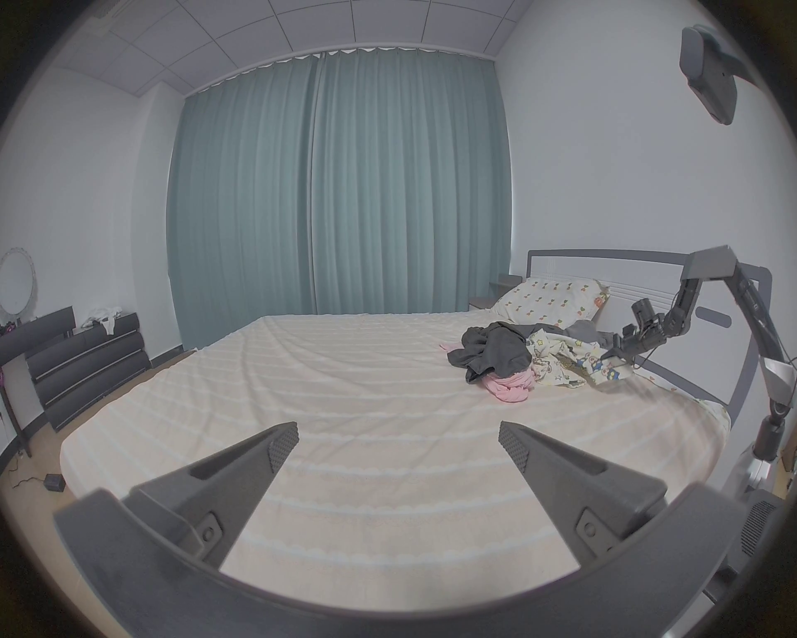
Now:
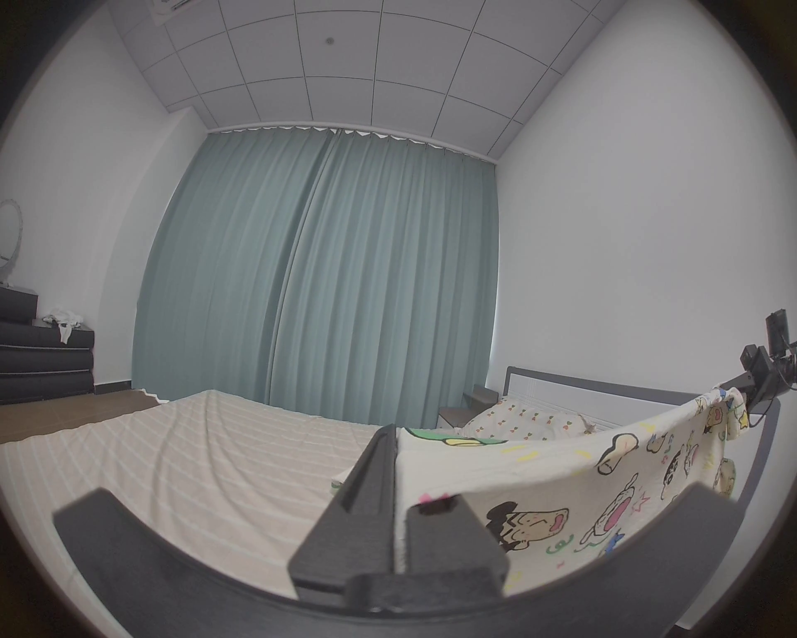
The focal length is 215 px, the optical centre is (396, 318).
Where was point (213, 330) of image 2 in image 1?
[250, 267]
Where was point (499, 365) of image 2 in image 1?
[520, 252]
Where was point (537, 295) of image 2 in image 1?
[550, 181]
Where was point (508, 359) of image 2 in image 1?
[528, 244]
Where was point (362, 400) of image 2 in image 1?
[399, 296]
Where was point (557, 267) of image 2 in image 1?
[565, 153]
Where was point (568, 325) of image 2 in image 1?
[580, 204]
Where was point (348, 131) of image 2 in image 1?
[332, 52]
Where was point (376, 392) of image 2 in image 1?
[411, 288]
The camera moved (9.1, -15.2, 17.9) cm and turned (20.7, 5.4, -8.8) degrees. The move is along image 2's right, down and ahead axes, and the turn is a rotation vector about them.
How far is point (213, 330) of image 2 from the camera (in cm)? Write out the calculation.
Match in image 1: (250, 267)
Lens distortion: too large to triangulate
Estimated depth ≈ 137.2 cm
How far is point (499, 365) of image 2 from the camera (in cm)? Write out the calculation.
Match in image 1: (520, 252)
Lens distortion: too large to triangulate
Estimated depth ≈ 153.0 cm
